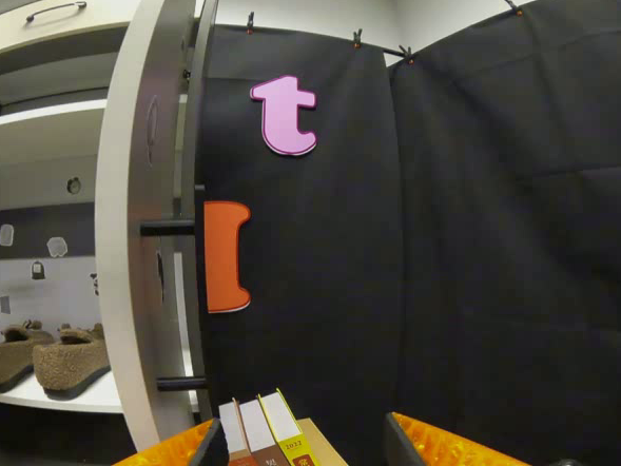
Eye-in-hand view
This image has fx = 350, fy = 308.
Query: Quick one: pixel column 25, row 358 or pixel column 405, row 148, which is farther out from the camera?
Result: pixel column 405, row 148
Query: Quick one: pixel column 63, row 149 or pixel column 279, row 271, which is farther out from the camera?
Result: pixel column 279, row 271
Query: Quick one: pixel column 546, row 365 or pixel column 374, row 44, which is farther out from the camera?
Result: pixel column 374, row 44
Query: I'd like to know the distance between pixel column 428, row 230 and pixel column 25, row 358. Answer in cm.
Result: 110.8
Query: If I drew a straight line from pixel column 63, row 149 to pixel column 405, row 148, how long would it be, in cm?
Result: 99.8
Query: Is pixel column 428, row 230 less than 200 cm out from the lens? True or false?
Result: True.
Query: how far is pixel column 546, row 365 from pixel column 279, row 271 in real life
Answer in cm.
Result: 74.2
